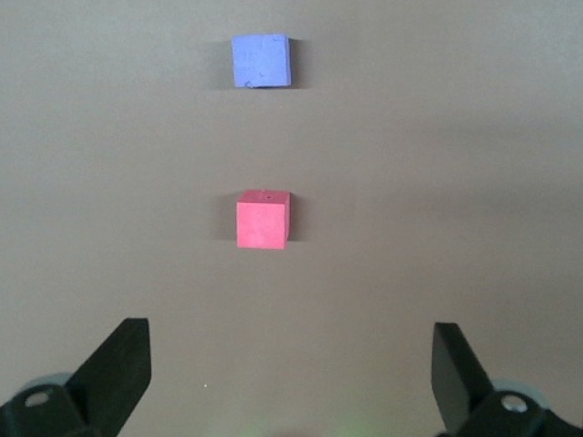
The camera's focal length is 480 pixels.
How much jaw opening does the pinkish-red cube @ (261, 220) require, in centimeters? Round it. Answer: About 7 cm.
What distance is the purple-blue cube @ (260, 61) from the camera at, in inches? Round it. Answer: Around 22 in.
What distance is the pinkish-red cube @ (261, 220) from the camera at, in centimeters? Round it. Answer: I'd estimate 60 cm.
